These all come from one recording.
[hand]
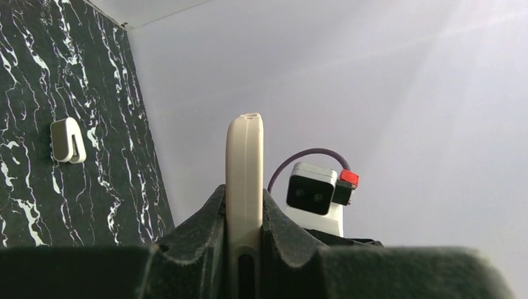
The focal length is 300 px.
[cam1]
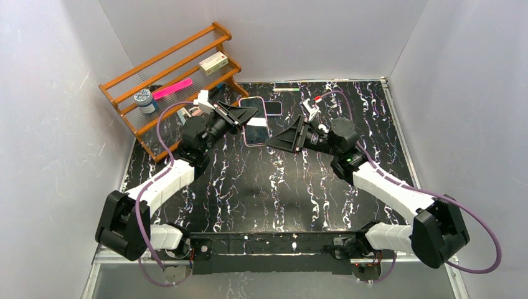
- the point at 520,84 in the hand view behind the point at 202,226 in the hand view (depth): 59.0 centimeters.
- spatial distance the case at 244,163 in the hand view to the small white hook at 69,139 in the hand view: 41.5 centimeters.
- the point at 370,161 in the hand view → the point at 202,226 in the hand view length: 69.1 centimeters.
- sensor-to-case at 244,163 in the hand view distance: 10.4 centimeters.
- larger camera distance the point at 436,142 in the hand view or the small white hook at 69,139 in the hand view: The point at 436,142 in the hand view.
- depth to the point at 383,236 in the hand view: 72.5 centimeters.
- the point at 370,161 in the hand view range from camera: 72.8 centimeters.
